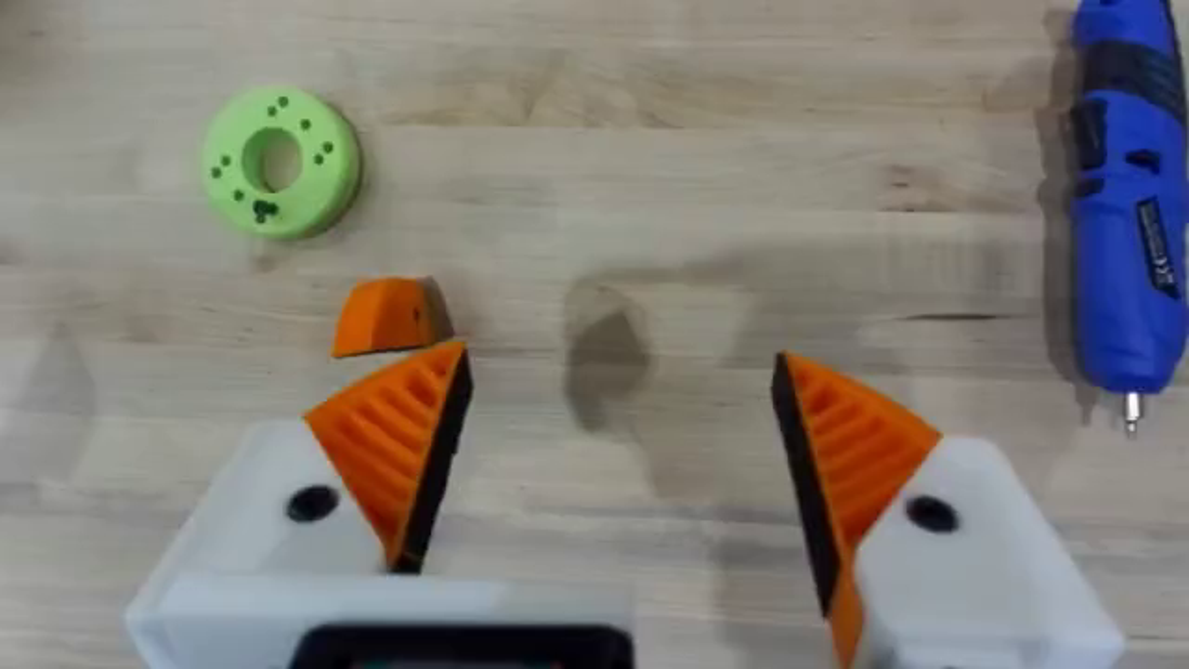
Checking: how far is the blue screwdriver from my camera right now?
Around 0.338 m.
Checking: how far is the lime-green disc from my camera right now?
Around 0.397 m.
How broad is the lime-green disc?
0.091 m, roughly.
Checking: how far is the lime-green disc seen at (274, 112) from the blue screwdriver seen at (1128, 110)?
My estimate is 0.458 m.
